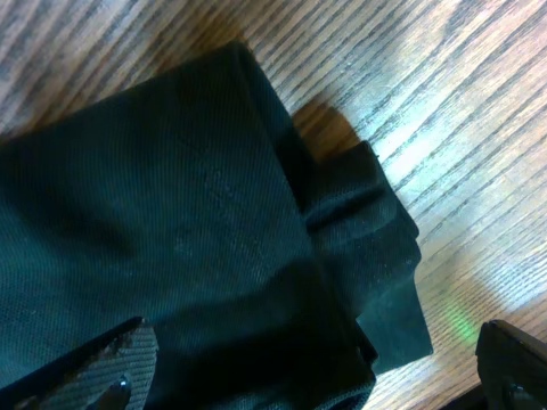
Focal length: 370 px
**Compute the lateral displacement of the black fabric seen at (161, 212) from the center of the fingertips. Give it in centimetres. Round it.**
The horizontal offset in the image from the tool tip to the black fabric seen at (161, 212) is 4 centimetres to the left.

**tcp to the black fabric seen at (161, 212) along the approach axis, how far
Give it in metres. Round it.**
Along the gripper's pointing direction, the black fabric seen at (161, 212) lies ahead of the fingertips by 0.02 metres.

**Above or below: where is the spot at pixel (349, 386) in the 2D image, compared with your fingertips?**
The spot at pixel (349, 386) appears below the fingertips in the 2D image.

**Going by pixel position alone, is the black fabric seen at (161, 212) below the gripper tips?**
No.

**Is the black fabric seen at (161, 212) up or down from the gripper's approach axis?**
To aim directly at the black fabric seen at (161, 212), the end effector must shift, in its own frame, up.

